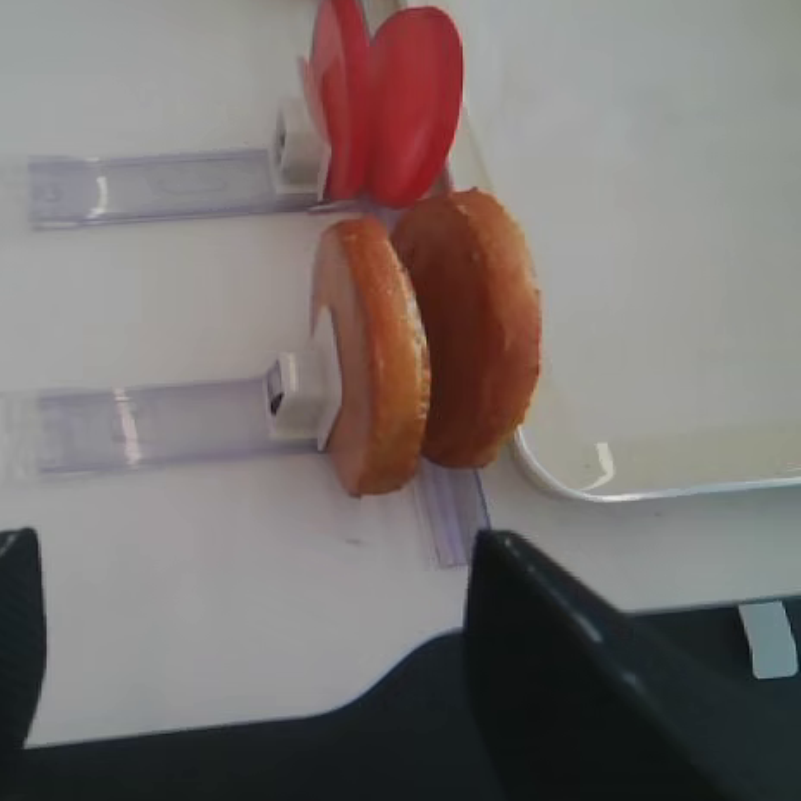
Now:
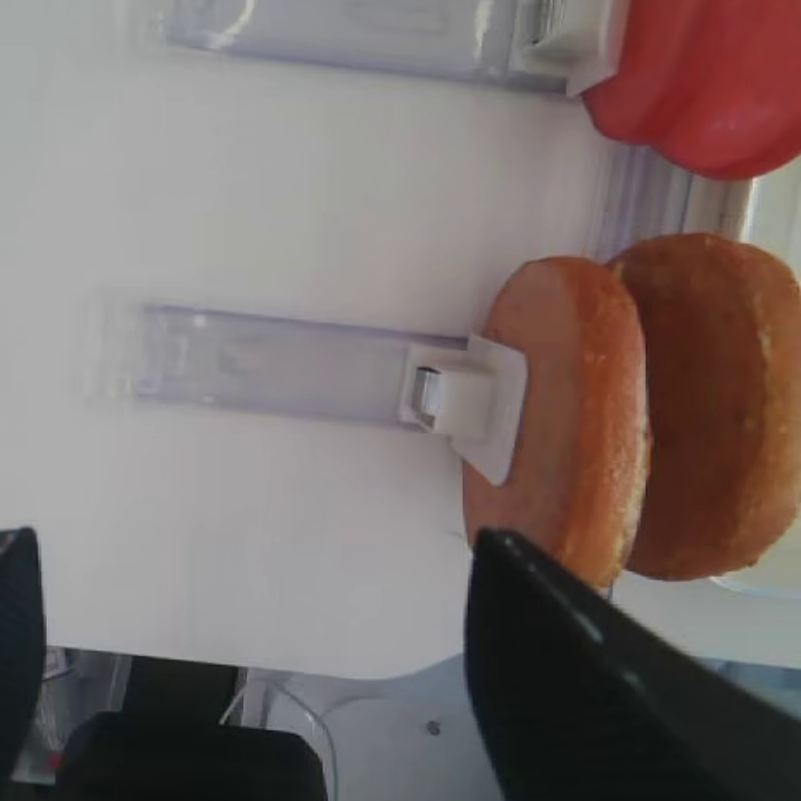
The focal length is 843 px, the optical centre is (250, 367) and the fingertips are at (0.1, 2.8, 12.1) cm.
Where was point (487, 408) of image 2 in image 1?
[319, 366]
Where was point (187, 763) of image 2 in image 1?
out of view
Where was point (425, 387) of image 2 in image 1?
[273, 380]
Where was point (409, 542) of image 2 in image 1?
[314, 557]
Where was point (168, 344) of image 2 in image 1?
[63, 426]
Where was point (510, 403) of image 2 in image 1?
[330, 349]
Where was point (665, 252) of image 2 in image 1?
[409, 219]
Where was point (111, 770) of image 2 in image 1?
out of view
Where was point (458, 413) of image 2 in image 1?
[300, 379]
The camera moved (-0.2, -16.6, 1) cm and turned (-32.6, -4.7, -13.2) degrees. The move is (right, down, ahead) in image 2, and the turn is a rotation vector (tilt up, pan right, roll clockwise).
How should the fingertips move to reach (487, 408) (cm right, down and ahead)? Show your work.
In image 1: (319, 366)
Lens distortion: small
Corrected for the turn = (319, 366) rotated by (32.6, 4.7, 13.2) degrees = (471, -141)
Parallax in y = -141 - 408 = -549 px
Pixels from centre = -141 - 367 = -508 px
Depth = (focal length * move down - pixels from centre * move ahead) / parallax = (843 * (-16.6) - (-508) * 1) / (-549) = (-13993.8 - (-508)) / (-549) = -13485.8 / (-549) = 24.6 cm
Right of the camera = (x - centre x) * depth / focal length = (487 - 250) * 24.6 / 843 = 6.9 cm
Down from the camera = (y - centre y) * depth / focal length = (408 - 367) * 24.6 / 843 = 1.2 cm
From the fingertips = (right, down, depth) - fingertips = (6.9, 1.2, 24.6) - (0.1, 2.8, 12.1) = (6.8, -1.6, 12.5) cm
Between the fingers? no
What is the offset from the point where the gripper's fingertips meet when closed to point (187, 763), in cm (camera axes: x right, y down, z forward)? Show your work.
In image 1: out of view, so can't triangulate
Depth ≈ 30.2 cm
Right of the camera = (x - centre x) * depth / focal length = (187 - 250) * 30.2 / 843 = -2.3 cm
Down from the camera = (y - centre y) * depth / focal length = (763 - 367) * 30.2 / 843 = 14.2 cm
From the fingertips = (right, down, depth) - fingertips = (-2.3, 14.2, 30.2) - (0.1, 2.8, 12.1) = (-2.4, 11.4, 18.1) cm
Between the fingers? no
